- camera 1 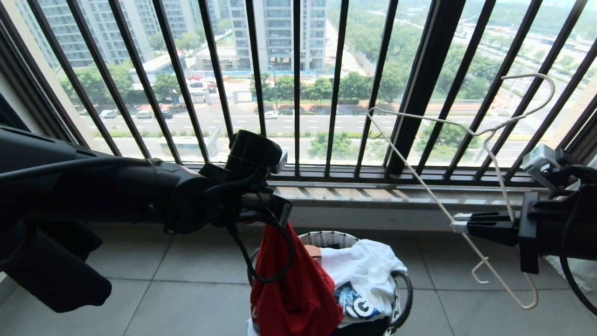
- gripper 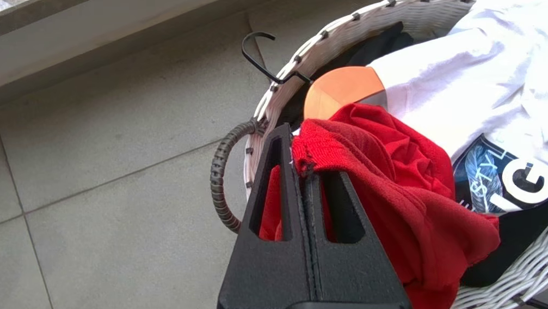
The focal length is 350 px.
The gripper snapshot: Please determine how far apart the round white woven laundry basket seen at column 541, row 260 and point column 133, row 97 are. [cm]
approx. 74.4 cm

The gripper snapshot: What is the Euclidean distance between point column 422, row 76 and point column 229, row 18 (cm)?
approx. 48.9 cm

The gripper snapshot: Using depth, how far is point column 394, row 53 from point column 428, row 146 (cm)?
approx. 11.5 cm

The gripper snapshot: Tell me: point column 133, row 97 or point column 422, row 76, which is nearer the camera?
point column 422, row 76

